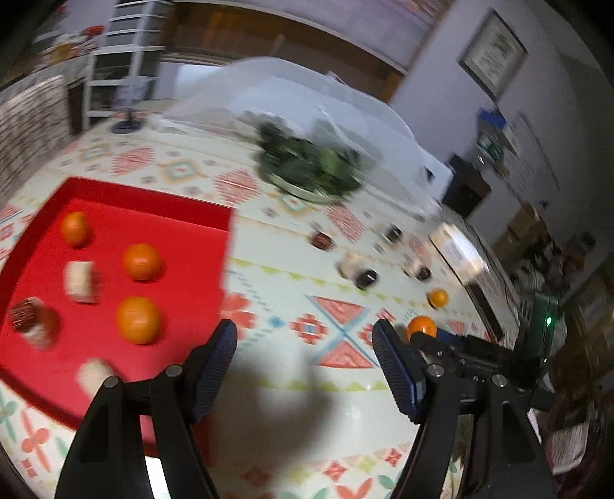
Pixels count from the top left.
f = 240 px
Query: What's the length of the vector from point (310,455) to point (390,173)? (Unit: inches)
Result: Approximately 21.5 inches
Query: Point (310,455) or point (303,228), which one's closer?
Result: Point (310,455)
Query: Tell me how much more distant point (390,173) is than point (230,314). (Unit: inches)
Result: Approximately 11.8 inches
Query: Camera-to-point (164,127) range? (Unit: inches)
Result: Approximately 13.8 inches
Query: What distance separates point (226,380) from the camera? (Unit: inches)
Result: Approximately 6.4 inches
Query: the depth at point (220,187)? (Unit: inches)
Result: Approximately 12.2 inches
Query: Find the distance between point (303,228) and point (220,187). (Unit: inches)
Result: Approximately 5.3 inches
